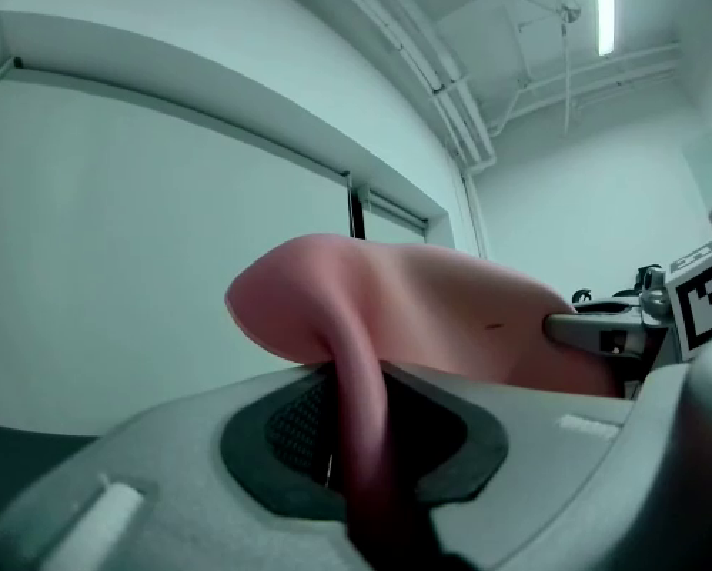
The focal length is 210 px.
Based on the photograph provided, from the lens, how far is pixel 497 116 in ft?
6.45

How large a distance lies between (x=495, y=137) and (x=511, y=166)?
493 mm

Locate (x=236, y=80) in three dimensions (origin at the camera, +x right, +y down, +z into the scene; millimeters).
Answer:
(-326, -533, 376)

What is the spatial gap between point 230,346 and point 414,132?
163.4 cm

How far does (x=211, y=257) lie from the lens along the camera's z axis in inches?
18.22

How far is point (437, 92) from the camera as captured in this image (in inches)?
49.66

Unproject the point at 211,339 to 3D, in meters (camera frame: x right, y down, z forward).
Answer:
(-0.332, 0.132, 0.448)

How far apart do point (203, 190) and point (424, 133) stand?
1.72 metres

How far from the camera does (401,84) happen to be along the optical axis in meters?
1.28

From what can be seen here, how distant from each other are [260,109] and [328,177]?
1.181 ft

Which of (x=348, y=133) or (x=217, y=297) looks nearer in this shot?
(x=217, y=297)

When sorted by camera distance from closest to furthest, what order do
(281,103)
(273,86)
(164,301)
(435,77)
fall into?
(164,301)
(273,86)
(281,103)
(435,77)

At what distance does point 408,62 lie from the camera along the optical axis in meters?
1.00

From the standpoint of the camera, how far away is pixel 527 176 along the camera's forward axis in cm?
196.3

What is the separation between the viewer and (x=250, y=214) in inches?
21.33

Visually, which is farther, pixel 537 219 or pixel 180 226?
pixel 537 219

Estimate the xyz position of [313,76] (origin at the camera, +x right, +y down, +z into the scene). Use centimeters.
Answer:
(-16.2, -76.2, 56.8)

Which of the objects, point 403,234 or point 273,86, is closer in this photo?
point 273,86

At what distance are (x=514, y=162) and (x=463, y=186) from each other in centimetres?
82.9

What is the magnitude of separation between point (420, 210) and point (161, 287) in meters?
1.36

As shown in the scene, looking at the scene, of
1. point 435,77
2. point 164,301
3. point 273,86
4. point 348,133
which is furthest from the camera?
point 435,77

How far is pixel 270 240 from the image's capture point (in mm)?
583

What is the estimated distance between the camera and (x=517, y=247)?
2.10 metres
